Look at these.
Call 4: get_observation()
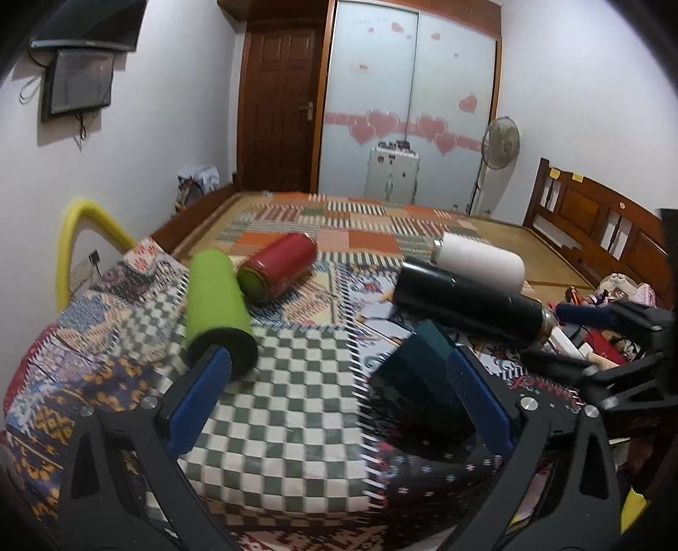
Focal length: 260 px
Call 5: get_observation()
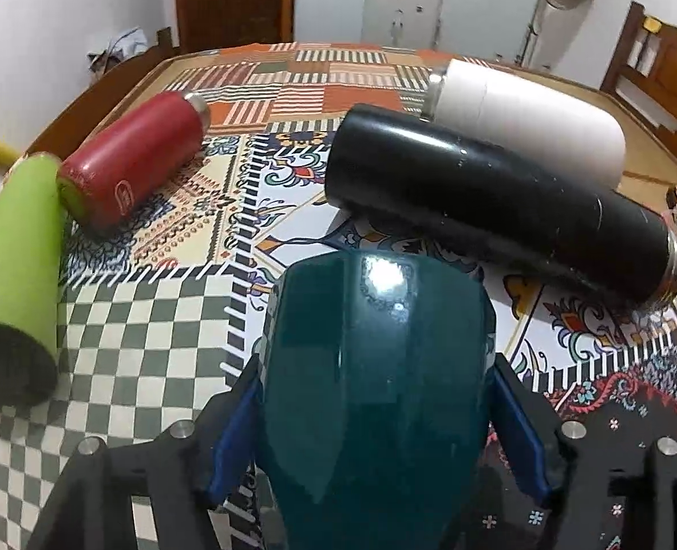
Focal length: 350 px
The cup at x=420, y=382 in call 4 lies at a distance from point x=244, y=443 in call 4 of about 0.139 m.
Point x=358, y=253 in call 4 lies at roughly 0.848 m from the camera.
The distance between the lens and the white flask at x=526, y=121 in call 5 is 0.173 m.
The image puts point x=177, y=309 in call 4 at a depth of 0.289 m.
